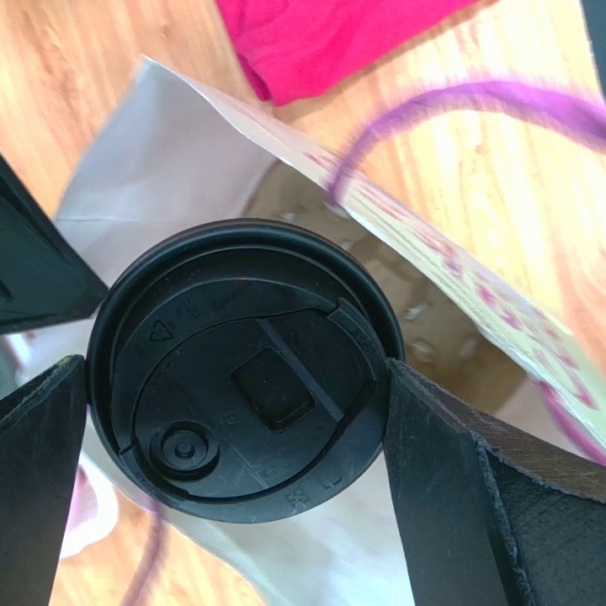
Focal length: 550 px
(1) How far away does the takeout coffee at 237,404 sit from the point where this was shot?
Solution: 13.7cm
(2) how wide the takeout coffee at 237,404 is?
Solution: 7.7cm
